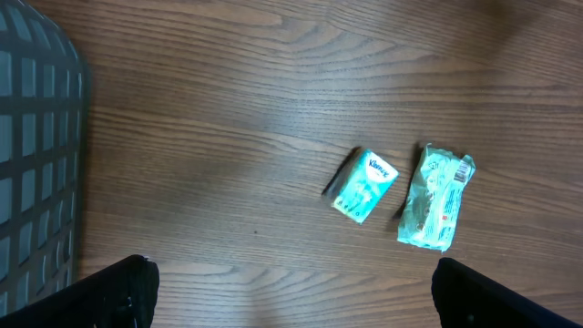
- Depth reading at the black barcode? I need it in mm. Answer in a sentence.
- The z-distance from the camera to the black barcode is 349 millimetres.
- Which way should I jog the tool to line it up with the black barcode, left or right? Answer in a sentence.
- To line up with the black barcode, the gripper must shift right.
